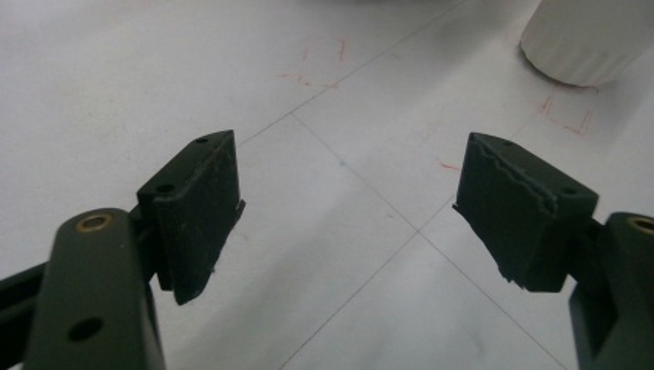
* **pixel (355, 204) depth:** 161 millimetres.
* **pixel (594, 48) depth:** 178 millimetres.
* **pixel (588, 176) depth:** 176 millimetres.
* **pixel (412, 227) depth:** 157 millimetres.
